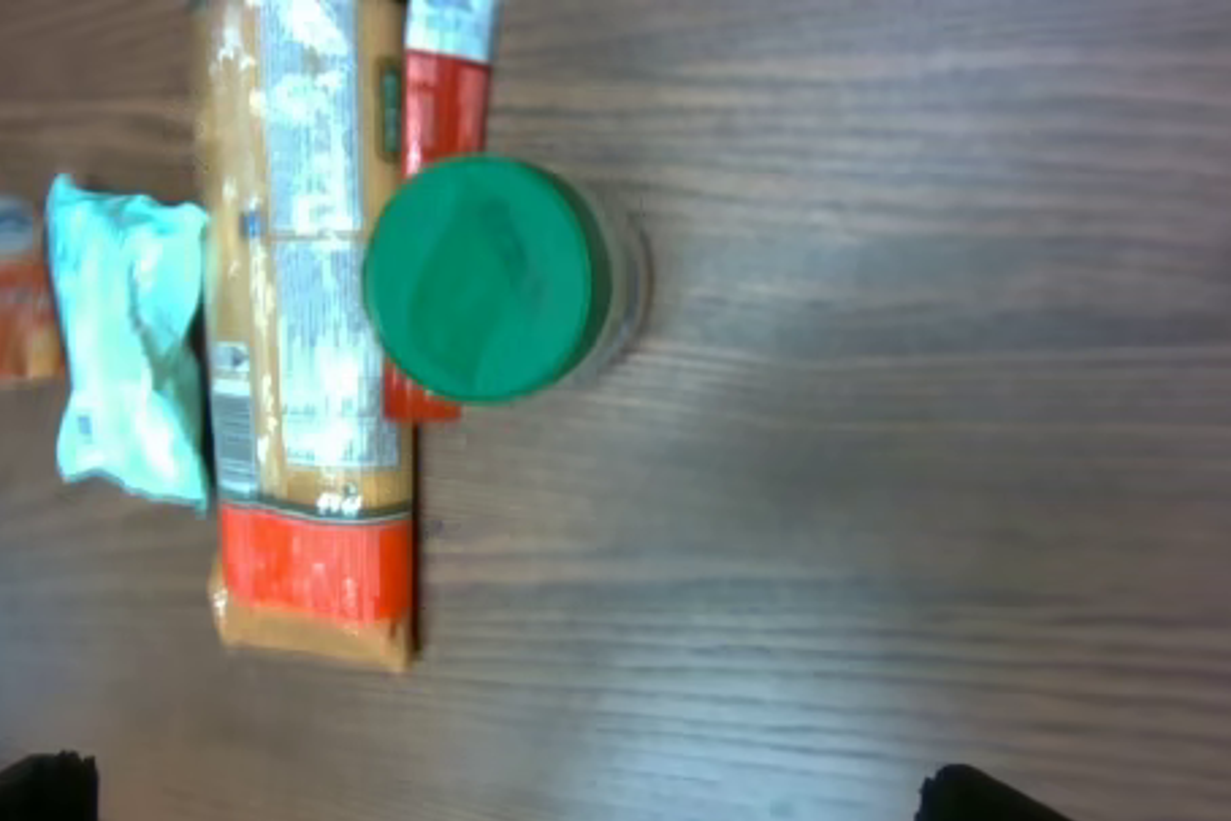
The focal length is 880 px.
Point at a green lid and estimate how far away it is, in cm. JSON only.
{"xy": [489, 269], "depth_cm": 23.1}
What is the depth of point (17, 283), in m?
0.36
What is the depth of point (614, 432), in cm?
31.4
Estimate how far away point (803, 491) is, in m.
0.30
